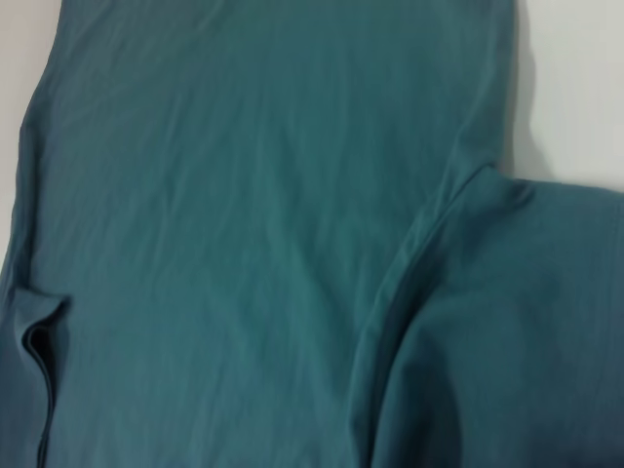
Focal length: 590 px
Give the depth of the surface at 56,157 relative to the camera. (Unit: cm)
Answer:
56.0 cm.
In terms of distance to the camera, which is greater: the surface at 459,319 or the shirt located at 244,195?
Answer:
The shirt located at 244,195.
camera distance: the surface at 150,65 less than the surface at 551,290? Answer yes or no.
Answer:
No.
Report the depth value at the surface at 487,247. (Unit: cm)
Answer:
23.6 cm.
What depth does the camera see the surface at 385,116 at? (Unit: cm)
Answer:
29.9 cm.
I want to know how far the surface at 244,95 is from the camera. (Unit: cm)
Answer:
39.0 cm.
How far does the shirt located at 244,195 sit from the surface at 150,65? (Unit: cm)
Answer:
20.9 cm.
